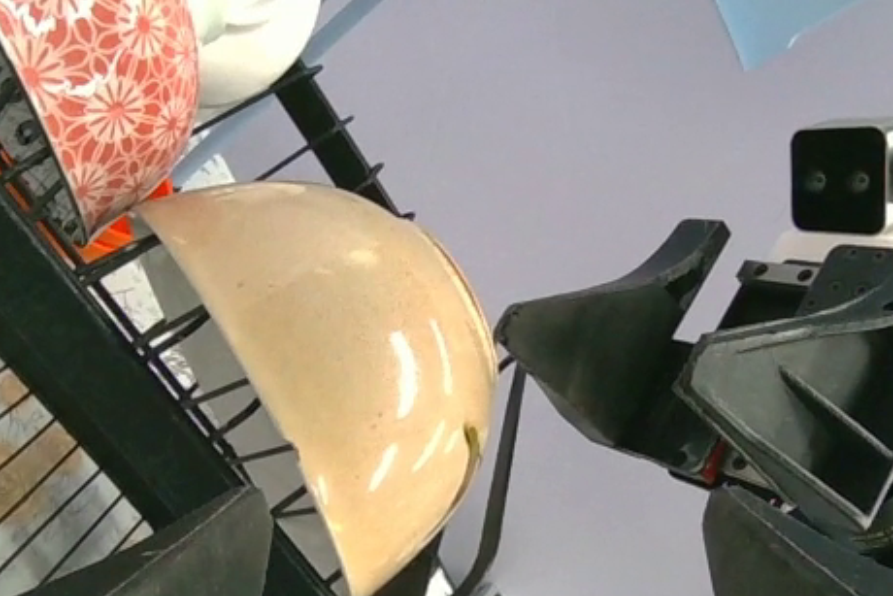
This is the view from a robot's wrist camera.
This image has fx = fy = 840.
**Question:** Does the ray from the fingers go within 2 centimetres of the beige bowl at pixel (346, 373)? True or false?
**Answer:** False

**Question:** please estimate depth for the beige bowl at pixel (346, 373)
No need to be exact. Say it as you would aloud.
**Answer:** Nineteen centimetres

